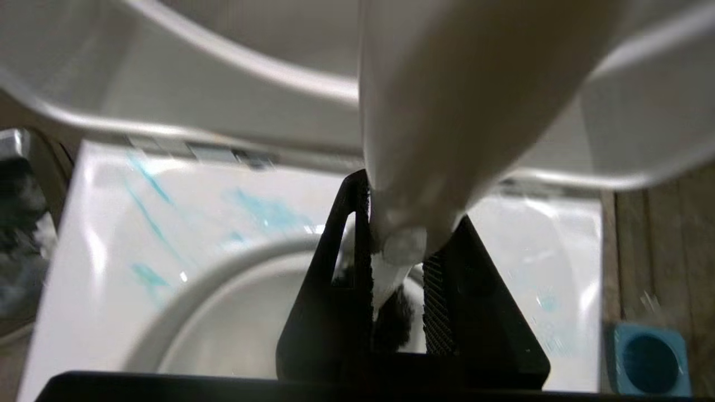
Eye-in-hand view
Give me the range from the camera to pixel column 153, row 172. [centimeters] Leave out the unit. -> 26.1
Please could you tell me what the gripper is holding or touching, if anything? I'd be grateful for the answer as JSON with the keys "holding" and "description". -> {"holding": true, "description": "a smooth white object that tapers towards the gripper's fingers, possibly a handle"}
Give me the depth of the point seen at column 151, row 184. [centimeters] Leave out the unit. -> 25.9
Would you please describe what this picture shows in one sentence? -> A black gripper holds a white, tapered object above a glossy white surface with blue streaks and a round bowl-like recess, with a large pale curved shape behind it, a metal tray-like item at the left and a small blue item at the lower right.
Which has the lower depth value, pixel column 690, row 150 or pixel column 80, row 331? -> pixel column 690, row 150
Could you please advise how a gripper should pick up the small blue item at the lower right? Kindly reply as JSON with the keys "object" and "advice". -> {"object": "small blue squarish item with a round dark opening", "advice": "Approach from above, close the fingers gently on two opposite outer sides, and keep it upright in case there is something inside."}
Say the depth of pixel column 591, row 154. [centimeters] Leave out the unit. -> 21.5
